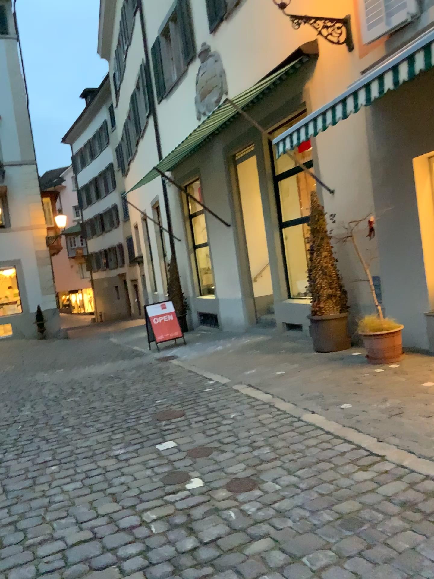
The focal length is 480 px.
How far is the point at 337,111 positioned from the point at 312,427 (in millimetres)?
2756

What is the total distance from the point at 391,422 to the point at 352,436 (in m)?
0.33

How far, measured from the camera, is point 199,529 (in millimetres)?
2494

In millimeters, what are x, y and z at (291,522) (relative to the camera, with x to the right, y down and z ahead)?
(385, 1218, 2445)

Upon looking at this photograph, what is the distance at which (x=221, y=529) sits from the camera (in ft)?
8.10

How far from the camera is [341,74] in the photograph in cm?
436

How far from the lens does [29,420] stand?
488 cm

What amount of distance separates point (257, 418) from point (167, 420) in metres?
0.86

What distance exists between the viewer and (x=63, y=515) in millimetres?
2805

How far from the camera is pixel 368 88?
3.85m

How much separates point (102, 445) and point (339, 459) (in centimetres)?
193

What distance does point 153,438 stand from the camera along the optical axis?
3994mm

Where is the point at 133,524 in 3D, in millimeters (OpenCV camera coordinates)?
(-449, 1313, 2611)

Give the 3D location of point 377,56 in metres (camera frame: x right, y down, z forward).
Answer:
(1.29, -1.81, 3.83)

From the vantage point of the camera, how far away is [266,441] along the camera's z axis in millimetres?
3668

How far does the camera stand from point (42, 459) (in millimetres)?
3764
